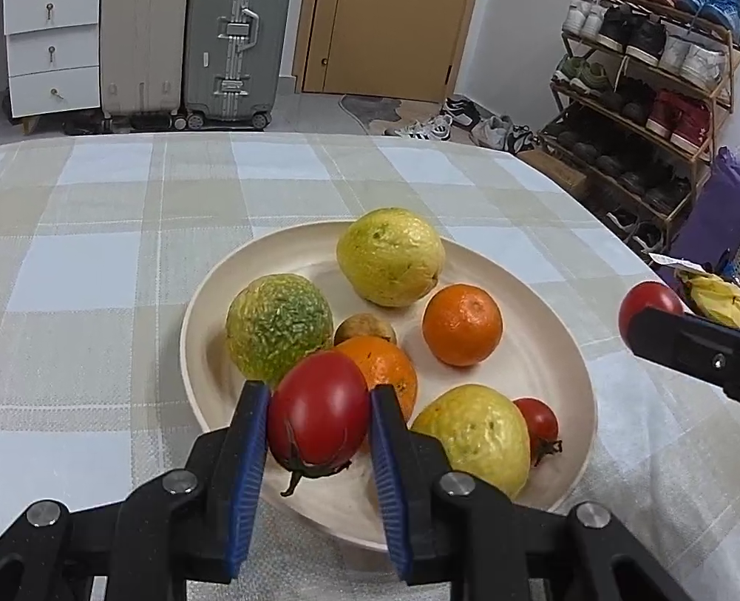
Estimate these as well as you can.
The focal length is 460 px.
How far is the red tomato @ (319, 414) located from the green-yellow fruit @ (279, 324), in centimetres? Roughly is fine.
Somewhere around 7 cm.
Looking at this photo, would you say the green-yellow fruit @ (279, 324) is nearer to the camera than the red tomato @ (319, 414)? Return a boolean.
False
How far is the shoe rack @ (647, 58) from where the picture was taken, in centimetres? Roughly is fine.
That's 106 cm.
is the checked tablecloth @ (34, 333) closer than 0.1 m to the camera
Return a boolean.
False
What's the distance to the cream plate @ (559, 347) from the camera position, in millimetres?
About 235 mm.
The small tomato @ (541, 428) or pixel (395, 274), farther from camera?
pixel (395, 274)
